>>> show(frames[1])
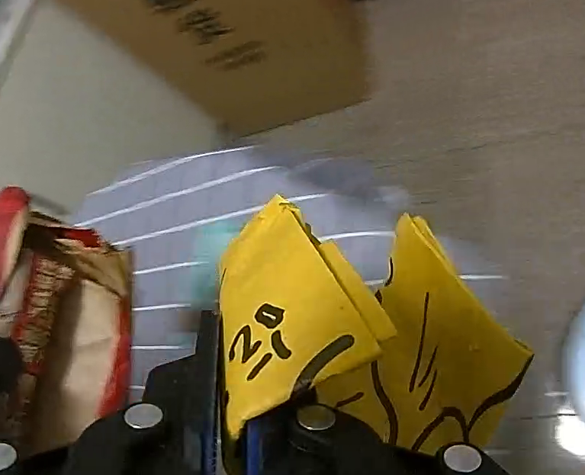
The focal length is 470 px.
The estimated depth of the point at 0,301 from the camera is 13.8 cm.
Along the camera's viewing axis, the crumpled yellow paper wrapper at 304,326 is 9.4 cm out.
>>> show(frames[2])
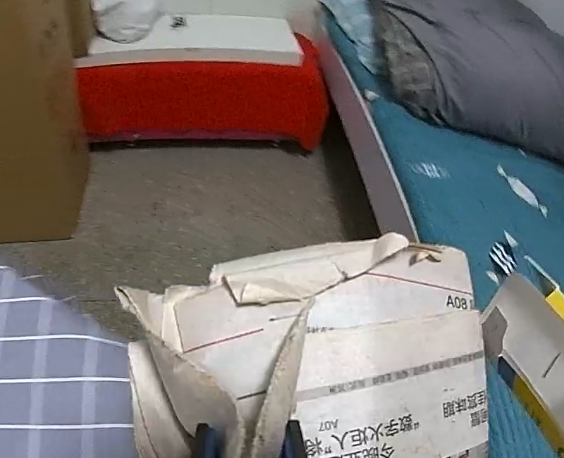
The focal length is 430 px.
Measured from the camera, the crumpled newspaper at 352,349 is 13.8 cm away.
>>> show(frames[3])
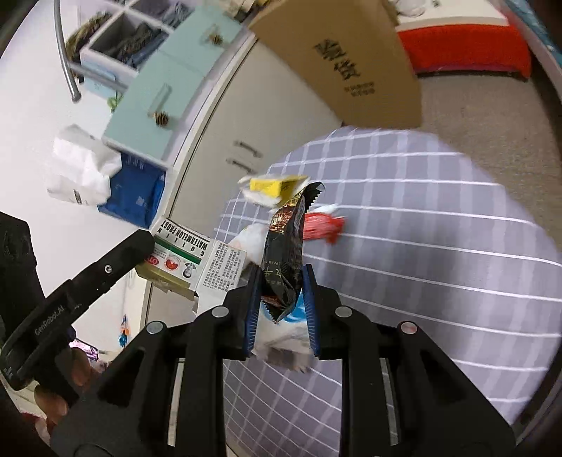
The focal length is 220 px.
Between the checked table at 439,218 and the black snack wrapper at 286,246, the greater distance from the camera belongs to the checked table.
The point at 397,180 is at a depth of 21.2 cm.
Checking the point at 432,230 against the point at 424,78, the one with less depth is the point at 432,230.
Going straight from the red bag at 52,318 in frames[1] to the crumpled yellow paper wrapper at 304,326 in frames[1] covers 10.6 cm.
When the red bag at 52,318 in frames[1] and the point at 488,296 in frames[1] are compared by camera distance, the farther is the point at 488,296 in frames[1].
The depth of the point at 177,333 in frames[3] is 6.6 cm.
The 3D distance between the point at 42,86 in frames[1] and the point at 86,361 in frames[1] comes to 91.3 cm.
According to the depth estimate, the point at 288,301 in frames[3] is 11.4 cm from the camera.
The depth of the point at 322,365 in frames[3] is 20.0 cm.
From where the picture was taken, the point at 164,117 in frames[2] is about 133.2 cm away.
